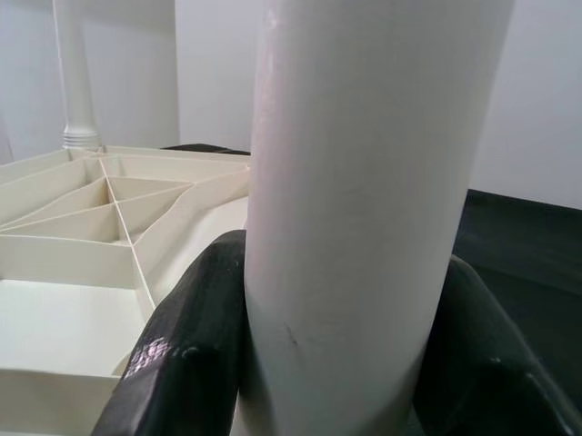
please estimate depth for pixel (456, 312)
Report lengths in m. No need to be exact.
0.06 m.
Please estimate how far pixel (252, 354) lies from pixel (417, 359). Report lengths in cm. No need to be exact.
3 cm.
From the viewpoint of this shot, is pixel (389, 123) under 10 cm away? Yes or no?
Yes.
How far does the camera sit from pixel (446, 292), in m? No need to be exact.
0.07 m.
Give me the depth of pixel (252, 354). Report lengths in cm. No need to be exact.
6 cm.
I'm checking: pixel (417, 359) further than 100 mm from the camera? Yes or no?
No.
